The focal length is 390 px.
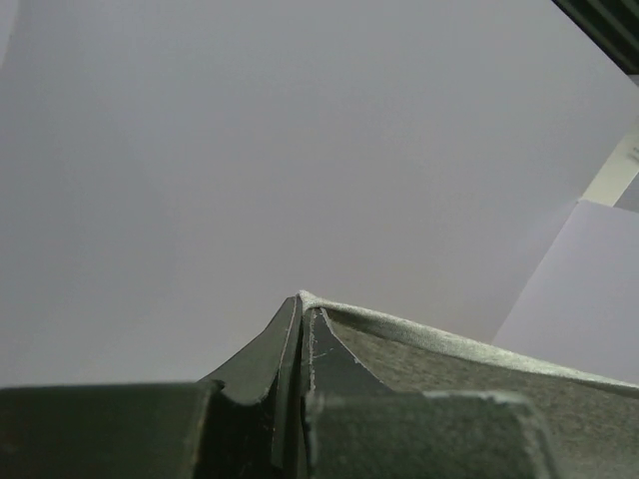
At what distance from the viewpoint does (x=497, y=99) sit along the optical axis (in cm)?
80.6

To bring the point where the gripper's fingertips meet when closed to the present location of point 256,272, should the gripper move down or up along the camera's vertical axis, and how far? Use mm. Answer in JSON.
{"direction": "down", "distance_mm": 37}

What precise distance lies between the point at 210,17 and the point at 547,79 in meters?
0.692

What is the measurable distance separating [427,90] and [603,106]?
1.565 feet

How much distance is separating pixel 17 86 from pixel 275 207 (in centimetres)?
43.0

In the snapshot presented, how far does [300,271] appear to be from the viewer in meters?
0.820

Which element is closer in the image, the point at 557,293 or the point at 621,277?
the point at 621,277

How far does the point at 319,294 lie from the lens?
0.857 metres

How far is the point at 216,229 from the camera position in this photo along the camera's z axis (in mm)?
731

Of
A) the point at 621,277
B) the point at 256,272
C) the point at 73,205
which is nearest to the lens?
the point at 73,205

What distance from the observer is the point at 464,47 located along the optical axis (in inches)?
29.13

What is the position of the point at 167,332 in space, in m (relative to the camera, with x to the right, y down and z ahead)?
(-0.322, 0.182, 0.784)

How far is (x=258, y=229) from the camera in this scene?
756 mm

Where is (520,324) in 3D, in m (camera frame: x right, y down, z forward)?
(0.531, 0.224, 1.054)

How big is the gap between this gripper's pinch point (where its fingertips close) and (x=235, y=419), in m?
0.105

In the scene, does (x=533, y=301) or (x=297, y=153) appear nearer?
(x=297, y=153)

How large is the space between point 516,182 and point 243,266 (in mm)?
656

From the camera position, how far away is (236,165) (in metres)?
0.698

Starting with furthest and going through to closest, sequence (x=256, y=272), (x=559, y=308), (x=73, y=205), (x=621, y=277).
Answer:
(x=559, y=308), (x=621, y=277), (x=256, y=272), (x=73, y=205)

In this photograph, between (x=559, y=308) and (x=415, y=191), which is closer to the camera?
(x=415, y=191)

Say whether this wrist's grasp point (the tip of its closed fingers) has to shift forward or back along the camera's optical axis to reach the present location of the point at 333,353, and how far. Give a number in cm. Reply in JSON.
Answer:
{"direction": "back", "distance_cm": 5.7}

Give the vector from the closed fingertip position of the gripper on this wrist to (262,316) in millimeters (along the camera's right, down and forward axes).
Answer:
(-129, 135, 687)

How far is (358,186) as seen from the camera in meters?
0.786

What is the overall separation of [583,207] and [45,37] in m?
1.193

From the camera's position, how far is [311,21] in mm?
643

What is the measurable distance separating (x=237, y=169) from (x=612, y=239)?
3.005 ft

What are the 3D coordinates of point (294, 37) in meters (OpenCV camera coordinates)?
(-0.053, -0.343, 0.645)
